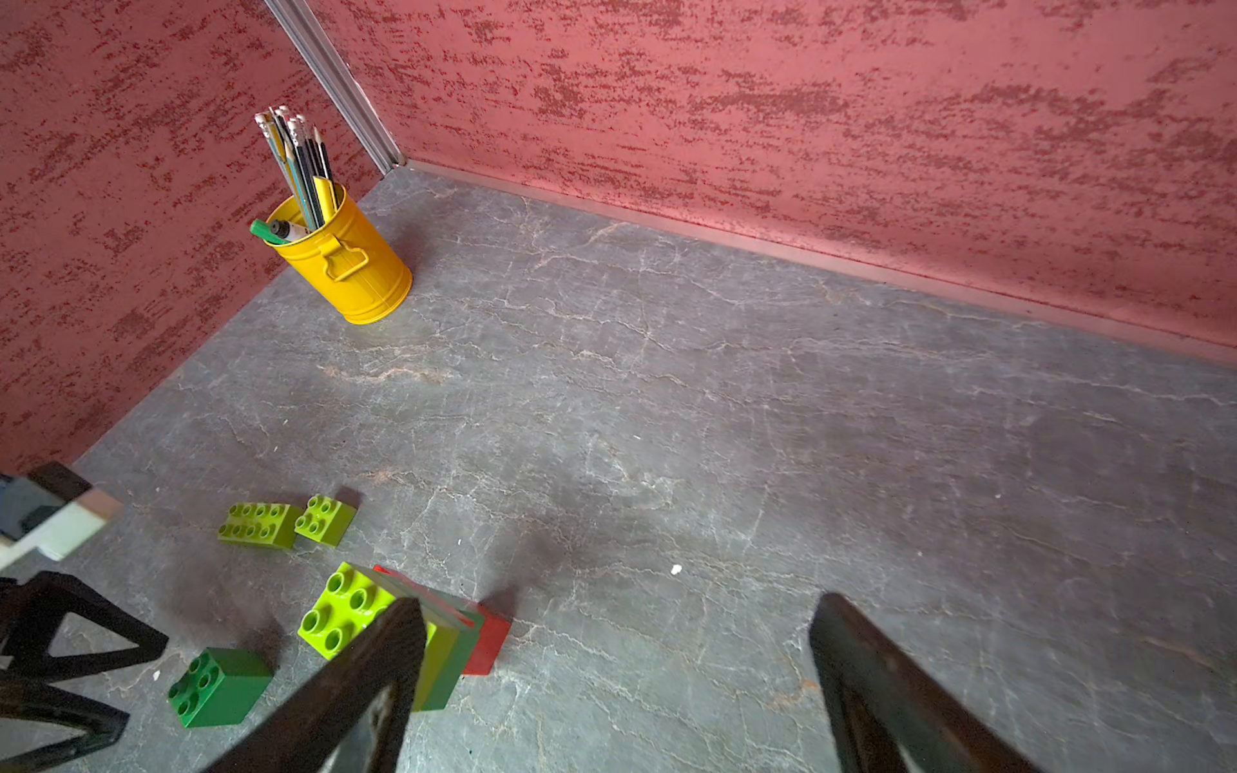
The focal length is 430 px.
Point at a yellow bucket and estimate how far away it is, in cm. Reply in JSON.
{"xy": [345, 259], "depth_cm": 44.6}
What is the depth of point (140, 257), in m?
0.553
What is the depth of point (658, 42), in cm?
35.2
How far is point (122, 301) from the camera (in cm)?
55.3
